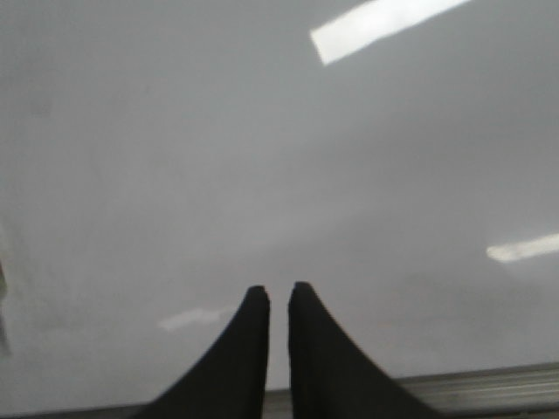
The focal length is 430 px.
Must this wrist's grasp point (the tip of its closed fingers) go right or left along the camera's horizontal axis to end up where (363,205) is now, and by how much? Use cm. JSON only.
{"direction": "right", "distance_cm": 4.3}

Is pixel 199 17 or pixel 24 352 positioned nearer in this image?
pixel 199 17

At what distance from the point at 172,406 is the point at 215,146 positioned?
208 mm

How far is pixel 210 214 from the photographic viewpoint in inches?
10.34

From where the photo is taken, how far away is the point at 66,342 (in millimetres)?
306

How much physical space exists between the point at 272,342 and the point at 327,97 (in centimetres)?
14.3

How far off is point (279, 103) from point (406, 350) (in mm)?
150

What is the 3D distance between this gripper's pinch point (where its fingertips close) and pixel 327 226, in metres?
0.122

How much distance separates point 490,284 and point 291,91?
14.4 centimetres

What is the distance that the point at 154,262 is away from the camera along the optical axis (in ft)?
0.912

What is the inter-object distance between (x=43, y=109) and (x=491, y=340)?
321 millimetres

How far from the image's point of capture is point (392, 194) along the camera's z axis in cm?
22.3

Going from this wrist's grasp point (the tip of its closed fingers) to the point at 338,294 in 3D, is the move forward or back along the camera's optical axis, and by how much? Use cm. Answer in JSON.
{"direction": "forward", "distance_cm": 11.7}

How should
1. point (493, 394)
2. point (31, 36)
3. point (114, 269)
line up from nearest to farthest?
point (493, 394) < point (114, 269) < point (31, 36)

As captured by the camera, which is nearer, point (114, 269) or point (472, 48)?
point (472, 48)

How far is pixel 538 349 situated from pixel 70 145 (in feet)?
1.003

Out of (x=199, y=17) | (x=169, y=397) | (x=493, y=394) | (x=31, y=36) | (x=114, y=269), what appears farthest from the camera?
(x=31, y=36)

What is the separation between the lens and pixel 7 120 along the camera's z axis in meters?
0.325

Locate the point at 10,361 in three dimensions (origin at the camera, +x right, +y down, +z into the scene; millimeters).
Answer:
(-207, 123, 328)

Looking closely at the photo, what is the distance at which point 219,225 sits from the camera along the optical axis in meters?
0.260

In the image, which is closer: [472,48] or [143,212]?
[472,48]

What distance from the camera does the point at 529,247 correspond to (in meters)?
0.201

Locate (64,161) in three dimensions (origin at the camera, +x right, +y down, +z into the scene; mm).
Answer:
(-155, -28, 305)

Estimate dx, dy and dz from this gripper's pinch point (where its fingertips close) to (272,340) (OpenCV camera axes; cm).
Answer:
(-0.7, 5.0, 13.2)

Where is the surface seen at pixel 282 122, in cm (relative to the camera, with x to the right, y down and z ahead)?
(0.0, -4.4, 24.5)

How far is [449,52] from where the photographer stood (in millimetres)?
213

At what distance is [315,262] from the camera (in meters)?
0.239
